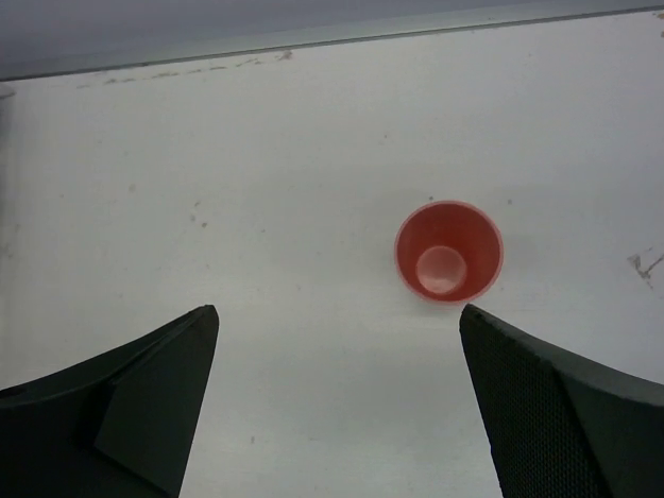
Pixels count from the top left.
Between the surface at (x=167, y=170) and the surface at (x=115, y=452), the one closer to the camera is the surface at (x=115, y=452).
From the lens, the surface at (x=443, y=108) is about 43.7 cm away.
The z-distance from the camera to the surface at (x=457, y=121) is 43.2 cm.
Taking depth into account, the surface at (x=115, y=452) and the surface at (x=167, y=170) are 45.5 cm apart.
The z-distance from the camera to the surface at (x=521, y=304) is 38.6 cm.
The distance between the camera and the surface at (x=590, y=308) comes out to 37.4 cm.
